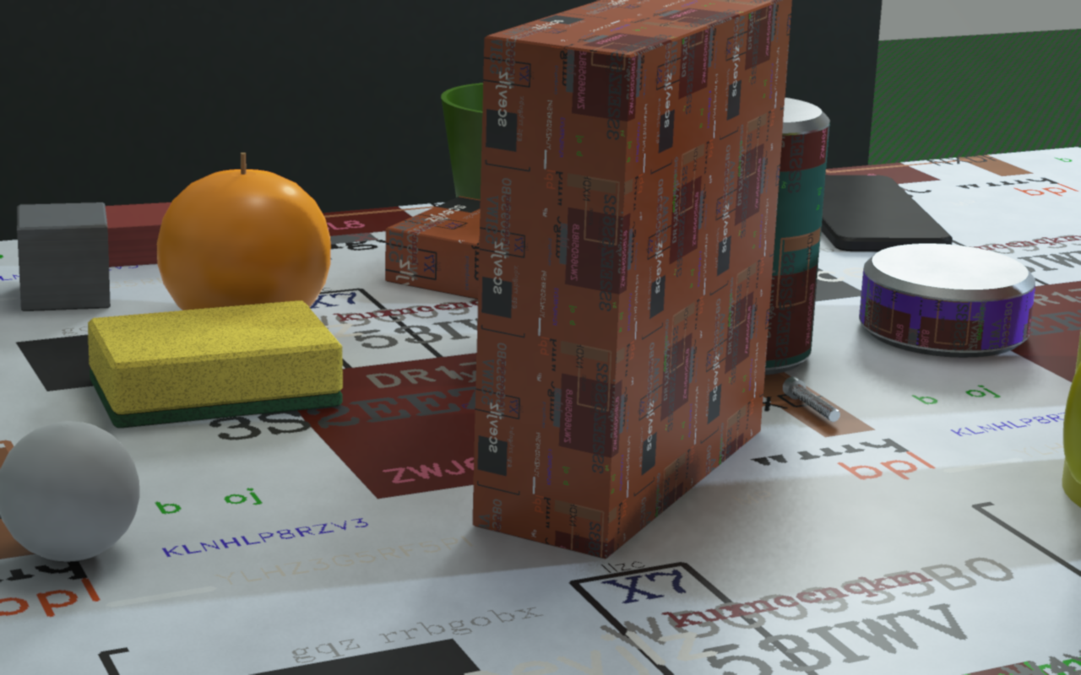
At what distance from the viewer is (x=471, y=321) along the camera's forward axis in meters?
1.048

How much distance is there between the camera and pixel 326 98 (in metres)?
1.495

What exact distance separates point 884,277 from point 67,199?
64.6 cm

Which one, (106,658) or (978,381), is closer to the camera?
(106,658)

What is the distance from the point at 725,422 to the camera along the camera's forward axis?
0.875 meters

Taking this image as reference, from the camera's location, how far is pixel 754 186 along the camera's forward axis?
85.6 centimetres

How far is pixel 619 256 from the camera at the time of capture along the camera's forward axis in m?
0.749

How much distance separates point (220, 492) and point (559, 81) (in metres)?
0.225

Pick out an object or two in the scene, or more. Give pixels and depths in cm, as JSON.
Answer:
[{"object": "block", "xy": [63, 256], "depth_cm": 103.4}, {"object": "can", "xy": [947, 300], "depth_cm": 100.8}]

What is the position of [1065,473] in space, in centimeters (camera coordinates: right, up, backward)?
(21.7, -5.6, -86.6)

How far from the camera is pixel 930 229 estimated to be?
3.962 feet

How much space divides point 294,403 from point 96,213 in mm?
198

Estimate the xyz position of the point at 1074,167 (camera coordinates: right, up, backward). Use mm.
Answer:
(356, 113, -1393)

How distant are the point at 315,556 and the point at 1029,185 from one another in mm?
711

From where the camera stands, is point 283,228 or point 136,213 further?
point 136,213

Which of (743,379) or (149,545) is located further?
(743,379)

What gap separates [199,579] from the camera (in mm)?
762

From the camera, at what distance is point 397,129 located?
5.006ft
